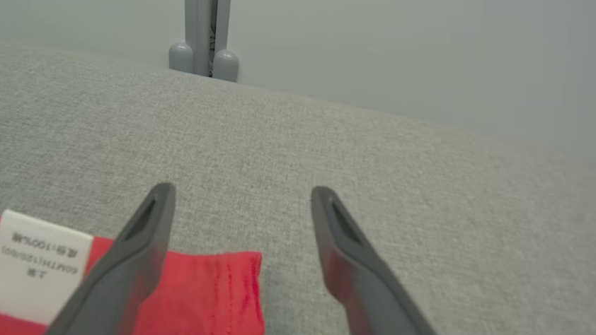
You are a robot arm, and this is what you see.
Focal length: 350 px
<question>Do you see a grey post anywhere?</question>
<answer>Yes</answer>
